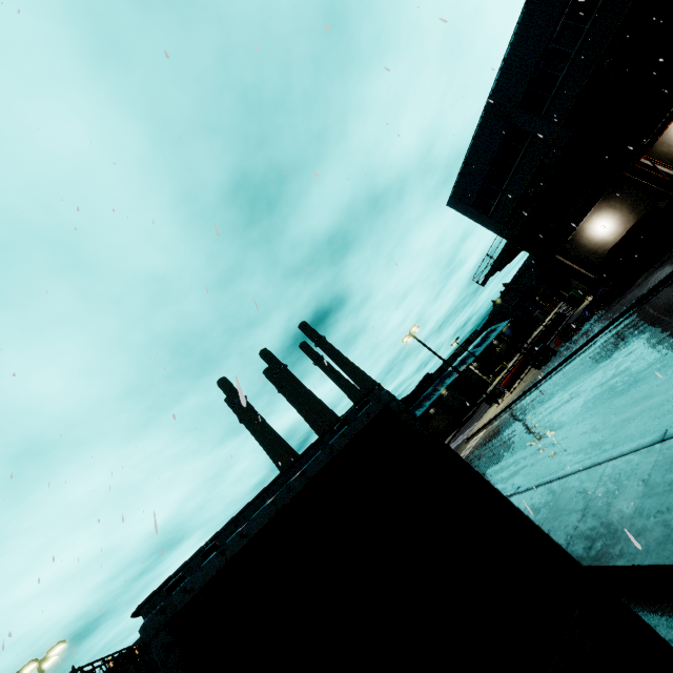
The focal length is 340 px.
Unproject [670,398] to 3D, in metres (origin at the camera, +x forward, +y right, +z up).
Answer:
(7.22, 7.16, -1.32)

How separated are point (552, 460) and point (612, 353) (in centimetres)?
605

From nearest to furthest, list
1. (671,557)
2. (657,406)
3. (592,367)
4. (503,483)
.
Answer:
(671,557)
(657,406)
(503,483)
(592,367)

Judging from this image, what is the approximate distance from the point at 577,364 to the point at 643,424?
1099 cm

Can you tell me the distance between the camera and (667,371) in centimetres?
823

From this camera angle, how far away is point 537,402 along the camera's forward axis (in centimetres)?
1820

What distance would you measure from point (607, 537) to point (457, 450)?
29.4 m

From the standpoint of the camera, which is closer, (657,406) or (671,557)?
(671,557)

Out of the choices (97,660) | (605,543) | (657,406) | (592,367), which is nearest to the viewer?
(605,543)

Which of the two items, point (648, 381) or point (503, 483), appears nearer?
point (648, 381)

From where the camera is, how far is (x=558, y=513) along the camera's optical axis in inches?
272

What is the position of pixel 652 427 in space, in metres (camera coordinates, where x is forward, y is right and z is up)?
(6.95, 6.53, -1.88)

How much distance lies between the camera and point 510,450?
15398mm

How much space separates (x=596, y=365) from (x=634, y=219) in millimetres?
15686

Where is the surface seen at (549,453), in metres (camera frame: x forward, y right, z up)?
(10.87, 6.88, -3.79)

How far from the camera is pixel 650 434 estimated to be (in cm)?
682

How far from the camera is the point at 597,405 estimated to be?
34.3 ft

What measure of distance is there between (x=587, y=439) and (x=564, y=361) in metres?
12.0

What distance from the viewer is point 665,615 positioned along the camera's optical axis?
4086mm

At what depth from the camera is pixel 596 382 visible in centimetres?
1223

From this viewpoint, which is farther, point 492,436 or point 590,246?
point 590,246

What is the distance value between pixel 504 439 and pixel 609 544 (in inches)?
574

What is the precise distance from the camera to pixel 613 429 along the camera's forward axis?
8.34 meters
